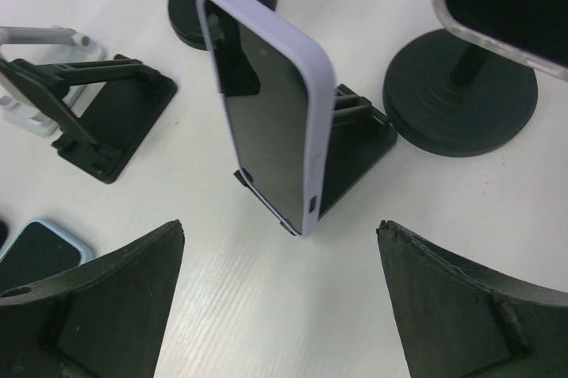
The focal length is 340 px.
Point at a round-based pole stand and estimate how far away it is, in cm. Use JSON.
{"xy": [459, 92], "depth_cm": 26.1}
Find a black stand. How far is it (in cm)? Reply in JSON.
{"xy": [97, 144], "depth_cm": 28.9}
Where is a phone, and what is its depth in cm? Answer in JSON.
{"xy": [274, 73], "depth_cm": 12.9}
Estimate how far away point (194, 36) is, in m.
0.33
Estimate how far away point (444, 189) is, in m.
0.26
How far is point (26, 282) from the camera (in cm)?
27.8
